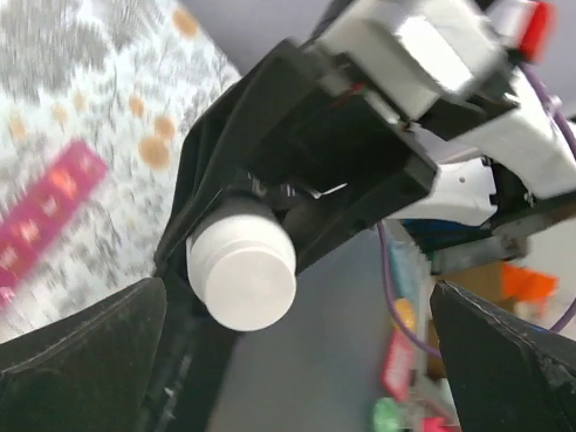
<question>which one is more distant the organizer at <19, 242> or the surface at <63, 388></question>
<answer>The organizer at <19, 242>.</answer>
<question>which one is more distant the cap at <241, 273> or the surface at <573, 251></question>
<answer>The surface at <573, 251>.</answer>
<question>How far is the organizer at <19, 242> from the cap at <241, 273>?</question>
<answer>25.9 centimeters.</answer>
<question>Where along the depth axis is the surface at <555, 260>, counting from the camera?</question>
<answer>228.7 centimeters.</answer>
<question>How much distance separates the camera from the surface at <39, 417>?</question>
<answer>7.8 centimeters.</answer>
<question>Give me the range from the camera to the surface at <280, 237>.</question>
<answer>20.6 centimeters.</answer>
